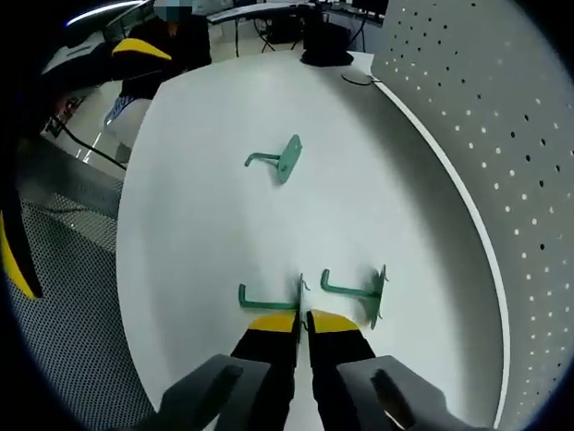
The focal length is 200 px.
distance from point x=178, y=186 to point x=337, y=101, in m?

about 0.214 meters

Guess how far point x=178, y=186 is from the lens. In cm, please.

about 16.4 centimeters

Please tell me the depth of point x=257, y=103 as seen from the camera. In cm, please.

about 21.5 centimeters

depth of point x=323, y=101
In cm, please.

about 21.6 centimeters

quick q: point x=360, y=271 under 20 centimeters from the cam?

yes

